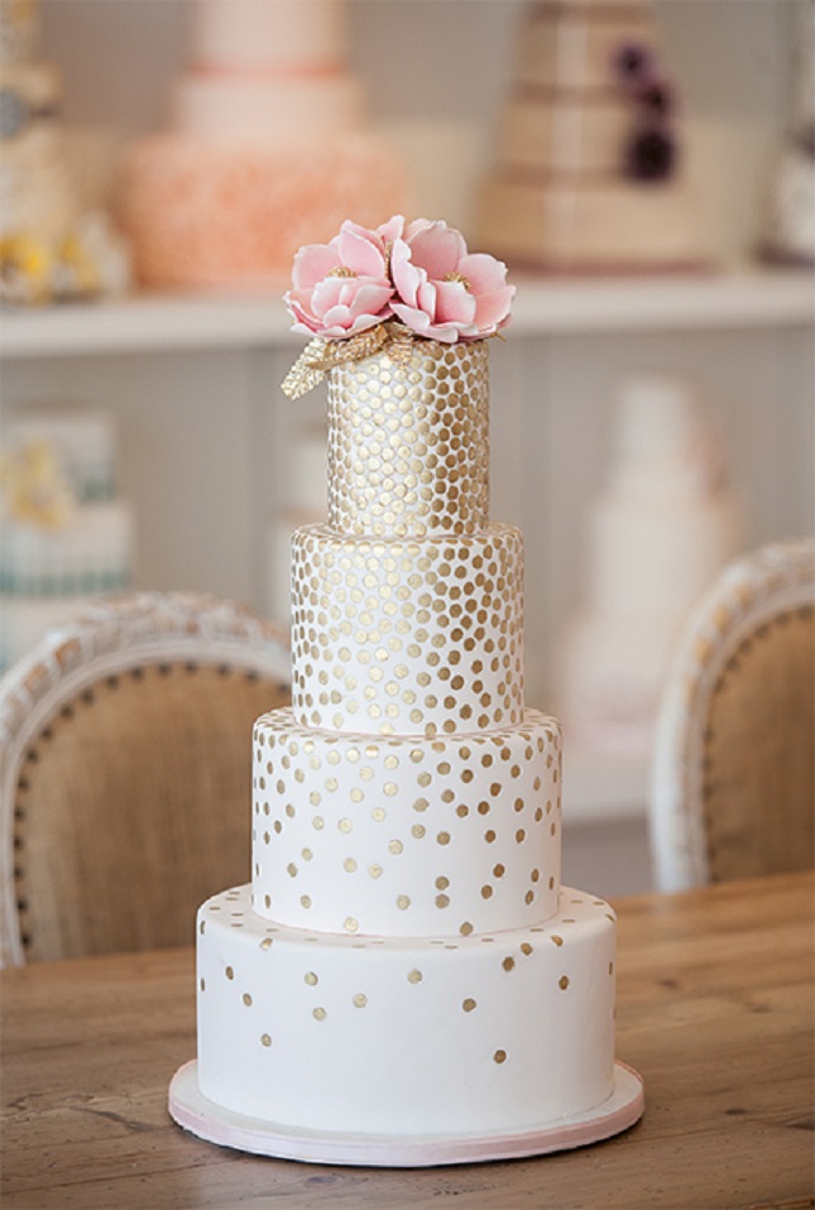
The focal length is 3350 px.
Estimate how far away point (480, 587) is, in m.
2.11
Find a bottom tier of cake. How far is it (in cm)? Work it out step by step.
Pixel: (406, 1022)
Endpoints: (201, 1022), (610, 1022)
Apparent size = 610 − 201 = 409 px
True size ≈ 25.4 cm
Depth = focal length × true size ÷ apparent size = 3350 × 25.4 ÷ 409 = 208.0 cm
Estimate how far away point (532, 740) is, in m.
2.12
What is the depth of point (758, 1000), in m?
2.40
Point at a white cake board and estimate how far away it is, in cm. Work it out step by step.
Pixel: (397, 1147)
Endpoints: (173, 1117), (632, 1124)
Apparent size = √((632 − 173)² + (1124 − 1117)²) = 459 px
True size ≈ 28.3 cm
Depth = focal length × true size ÷ apparent size = 3350 × 28.3 ÷ 459 = 206.5 cm
